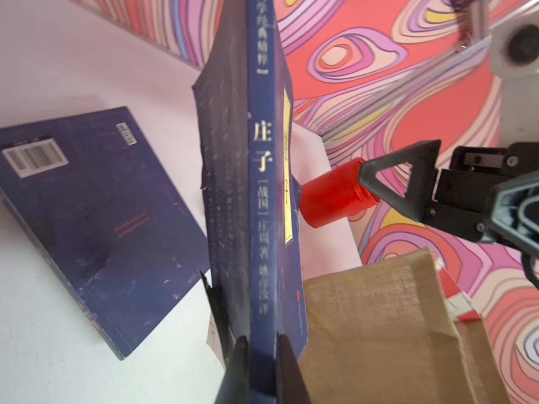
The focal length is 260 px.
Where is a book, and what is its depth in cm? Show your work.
Location: (75, 173)
Endpoints: (39, 250), (159, 162)
Apparent size = sqrt((159 - 39)^2 + (250 - 162)^2) = 149 px
Real size ≈ 13.9 cm
Depth = focal length * real size / apparent size = 260 * 13.9 / 149 = 24.3 cm
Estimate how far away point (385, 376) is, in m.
0.297
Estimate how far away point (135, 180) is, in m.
0.274
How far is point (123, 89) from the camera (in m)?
0.357
